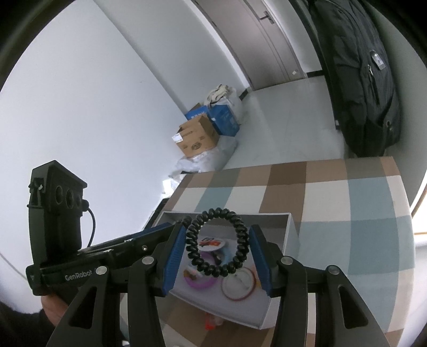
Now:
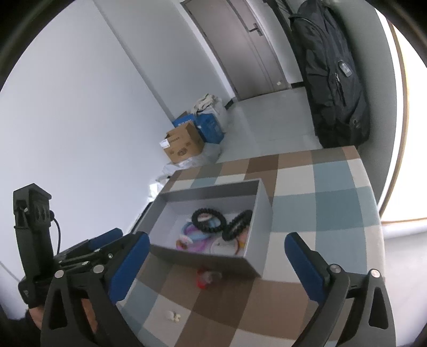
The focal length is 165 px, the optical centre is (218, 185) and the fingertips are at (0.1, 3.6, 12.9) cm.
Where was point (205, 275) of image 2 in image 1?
[215, 319]
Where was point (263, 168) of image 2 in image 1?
[288, 181]
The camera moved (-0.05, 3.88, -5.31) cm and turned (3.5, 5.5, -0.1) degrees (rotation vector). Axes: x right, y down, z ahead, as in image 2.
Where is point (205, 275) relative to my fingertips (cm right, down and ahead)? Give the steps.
Same point in image 1: (215, 319)
Lens distortion: too large to triangulate
Depth ≈ 17.4 cm
Right of the camera ≈ -1.4 cm
Down from the camera ≈ 10.7 cm
From the fingertips = (right, down, depth) - fingertips = (-1.4, 10.7, 17.4) - (0.1, 3.6, 12.9) = (-1.5, 7.1, 4.5) cm
Would the fingertips close on that exact spot? no
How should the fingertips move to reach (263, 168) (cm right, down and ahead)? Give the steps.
Same point in image 1: (288, 181)
Lens distortion: small
With the camera's turn undone = (288, 181) rotated by (-3.5, -5.5, 0.1) degrees = (270, 191)
Shift in y = 191 - 168 = 23 px
Pixels from centre = 191 - 185 = 6 px
Depth = (focal length · move down - pixels from centre · move ahead) / shift = (165 · 3.88 - 6 · (-5.31)) / 23 = (640.2 - (-31.86)) / 23 = 672.06 / 23 = 29.2 cm
Right of the camera ≈ 8.4 cm
Down from the camera ≈ -3.0 cm
From the fingertips = (right, down, depth) - fingertips = (8.4, -3.0, 29.2) - (0.1, 3.6, 12.9) = (8.3, -6.6, 16.3) cm
Would the fingertips close on that exact spot? no
